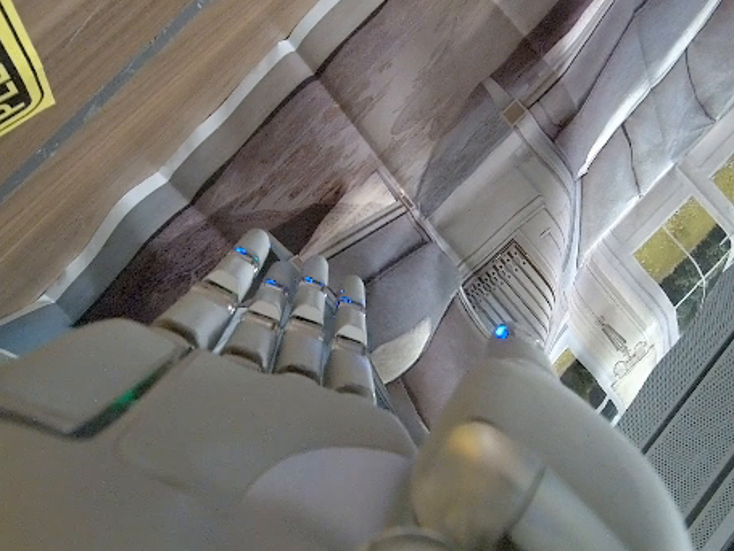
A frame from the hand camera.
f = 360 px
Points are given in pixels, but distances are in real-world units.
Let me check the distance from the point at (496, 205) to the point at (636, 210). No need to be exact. 354 mm
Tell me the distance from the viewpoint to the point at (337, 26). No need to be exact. 490 mm
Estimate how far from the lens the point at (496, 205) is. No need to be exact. 528 mm
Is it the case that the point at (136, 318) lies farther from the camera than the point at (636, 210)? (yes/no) No
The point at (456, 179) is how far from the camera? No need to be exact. 529 mm
